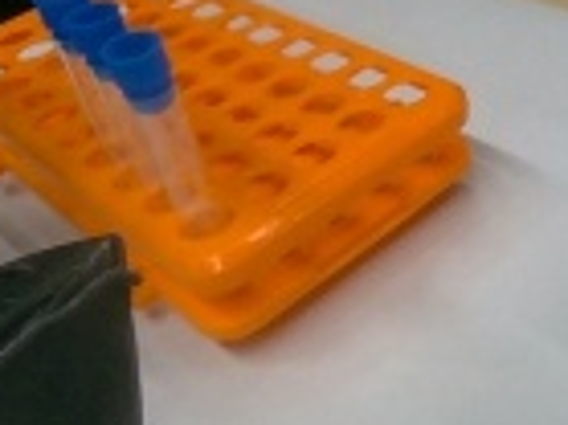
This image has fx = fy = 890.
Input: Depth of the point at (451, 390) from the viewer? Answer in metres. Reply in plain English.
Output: It's 0.277m away.
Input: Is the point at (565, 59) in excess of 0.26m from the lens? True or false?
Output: True.
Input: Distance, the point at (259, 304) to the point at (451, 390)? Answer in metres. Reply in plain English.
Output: Approximately 0.070m.
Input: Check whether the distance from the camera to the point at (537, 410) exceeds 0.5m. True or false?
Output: False.
